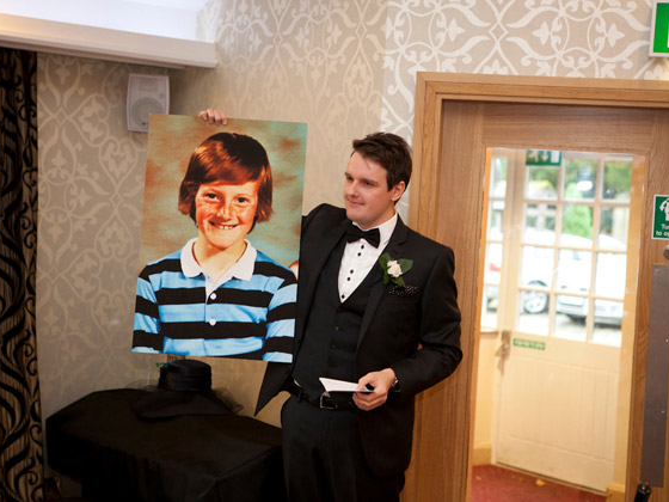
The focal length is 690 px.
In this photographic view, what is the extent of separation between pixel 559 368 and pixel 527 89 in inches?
41.8

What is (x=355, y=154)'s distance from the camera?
7.16ft

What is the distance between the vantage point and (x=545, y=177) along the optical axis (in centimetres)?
265

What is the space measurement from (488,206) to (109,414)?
2.11 metres

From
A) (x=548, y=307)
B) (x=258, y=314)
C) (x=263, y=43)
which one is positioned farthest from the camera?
(x=263, y=43)

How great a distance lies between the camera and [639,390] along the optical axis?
8.54 feet

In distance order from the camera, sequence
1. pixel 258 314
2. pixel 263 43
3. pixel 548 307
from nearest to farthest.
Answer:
pixel 258 314 → pixel 548 307 → pixel 263 43

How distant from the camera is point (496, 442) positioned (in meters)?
2.75

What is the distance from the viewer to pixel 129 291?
393 cm

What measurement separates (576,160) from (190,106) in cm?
210

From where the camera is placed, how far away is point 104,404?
140 inches

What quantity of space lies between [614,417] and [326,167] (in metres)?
1.54

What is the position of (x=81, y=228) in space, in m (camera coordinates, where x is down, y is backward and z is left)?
(-0.12, -3.78, 1.37)

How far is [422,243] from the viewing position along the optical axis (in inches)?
88.0

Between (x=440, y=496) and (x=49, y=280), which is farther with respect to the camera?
(x=49, y=280)

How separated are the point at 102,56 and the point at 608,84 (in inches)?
94.8

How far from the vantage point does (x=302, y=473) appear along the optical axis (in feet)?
7.24

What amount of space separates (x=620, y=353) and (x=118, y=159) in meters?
2.73

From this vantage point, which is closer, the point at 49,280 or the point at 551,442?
the point at 551,442

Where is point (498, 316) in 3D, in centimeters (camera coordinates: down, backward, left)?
(25, -270, -64)

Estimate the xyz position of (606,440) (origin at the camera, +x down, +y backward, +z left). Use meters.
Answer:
(0.73, -2.65, -1.04)

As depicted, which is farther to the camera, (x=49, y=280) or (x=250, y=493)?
(x=49, y=280)

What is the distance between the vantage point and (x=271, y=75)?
3236 millimetres
